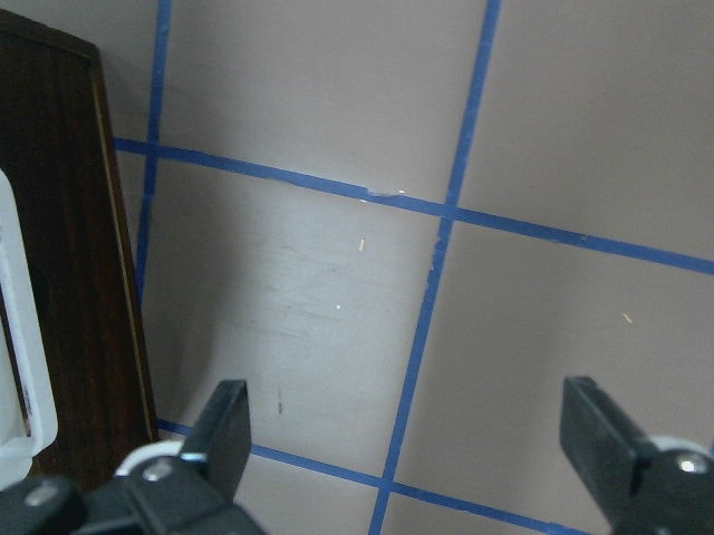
the handle less than 100 mm from the end effector fingertips
Answer yes or no. no
